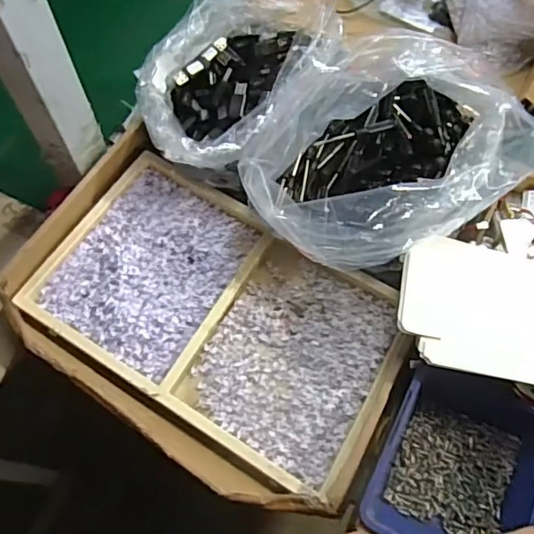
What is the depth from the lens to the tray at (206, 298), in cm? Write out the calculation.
Edges: (40, 226), (372, 440)
Actual span across the line of sight: about 36.0 cm
Span in the image = sqrt((372 - 40)^2 + (440 - 226)^2) = 395 px
Focal length: about 560 px
Depth = focal length * actual span / span in the image = 560 * 36.0 / 395 = 51.0 cm
